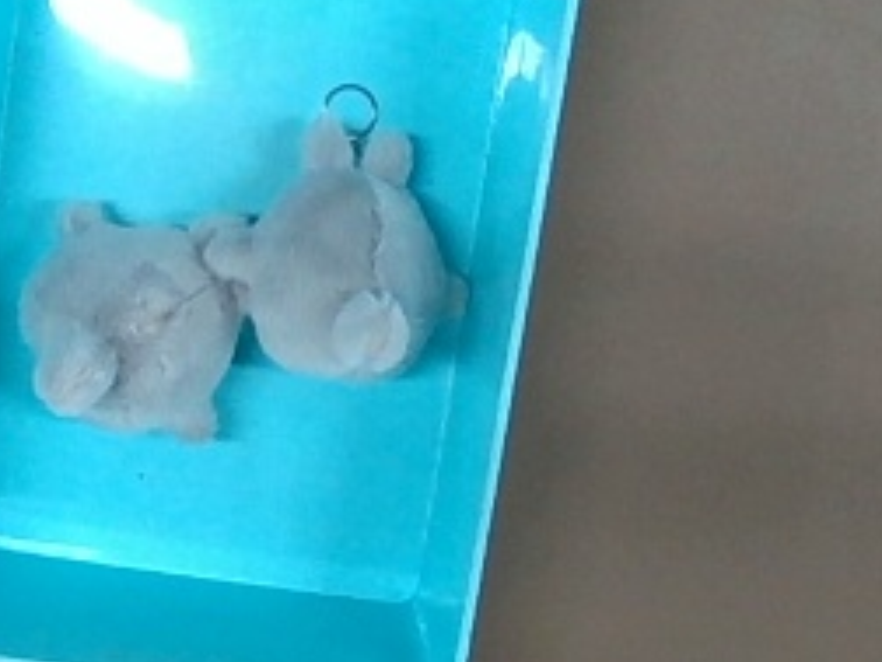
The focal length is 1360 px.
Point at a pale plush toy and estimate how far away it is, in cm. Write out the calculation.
Location: (127, 320)
Edge pixels: (21, 307), (236, 333)
Span in pixels = √((236 - 21)² + (333 - 307)²) = 217 px
Physical span ≈ 9.1 cm
Depth = focal length × physical span / span in pixels = 1360 × 9.1 / 217 = 57.0 cm
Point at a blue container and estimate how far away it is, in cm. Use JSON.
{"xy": [145, 19], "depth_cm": 61.1}
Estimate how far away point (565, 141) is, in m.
0.63
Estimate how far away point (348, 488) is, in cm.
64.0
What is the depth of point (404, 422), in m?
0.64
